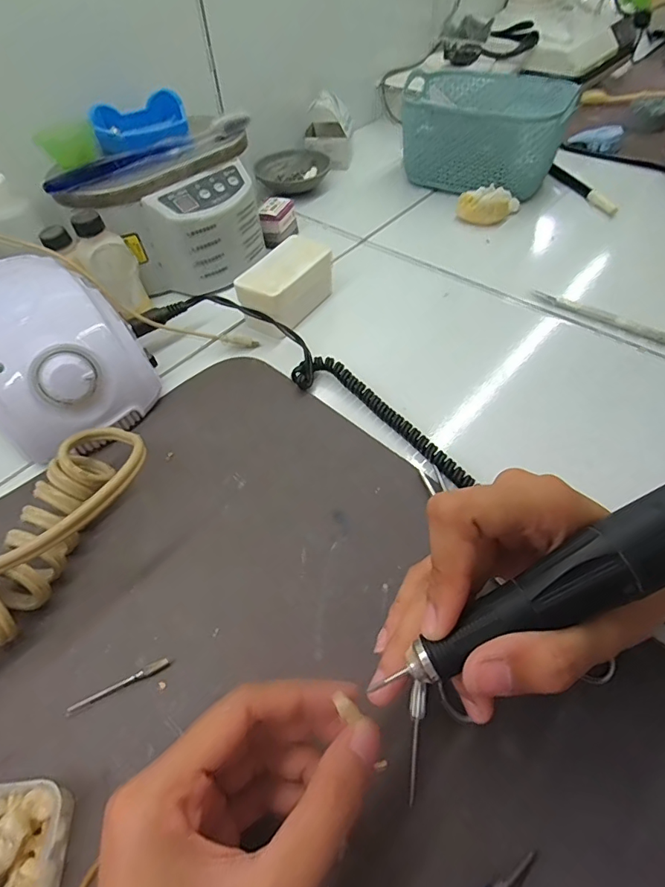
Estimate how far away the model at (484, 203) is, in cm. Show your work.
Endpoints: (455, 216), (518, 200)
Real span ≈ 6.6 cm
Apparent span = √((518 - 455)² + (216 - 200)²) = 65 px
Focal length ≈ 470 px
Depth = focal length × real span / apparent span = 470 × 6.6 / 65 = 47.7 cm
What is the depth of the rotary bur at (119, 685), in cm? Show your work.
Endpoints: (65, 715), (170, 660)
Real span ≈ 5.7 cm
Apparent span = √((170 - 65)² + (715 - 660)²) = 119 px
Depth = focal length × real span / apparent span = 470 × 5.7 / 119 = 22.5 cm
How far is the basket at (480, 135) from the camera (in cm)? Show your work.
Endpoints: (400, 108), (577, 108)
Real span ≈ 19.2 cm
Apparent span = 577 - 400 = 177 px
Depth = focal length × real span / apparent span = 470 × 19.2 / 177 = 51.0 cm
